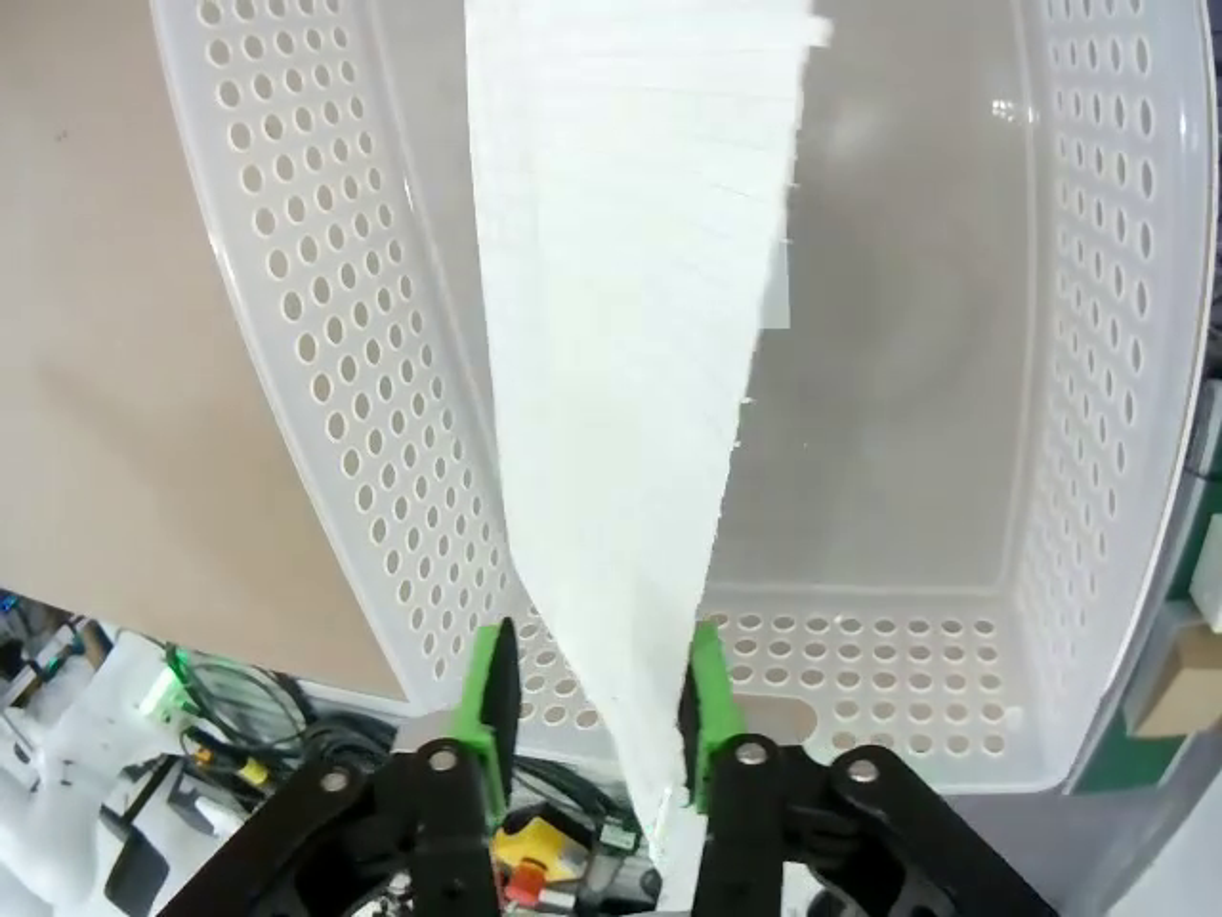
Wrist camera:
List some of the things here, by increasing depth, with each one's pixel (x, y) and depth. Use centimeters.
white plastic basket: [955, 470]; 20.1 cm
cardboard box: [1177, 686]; 89.5 cm

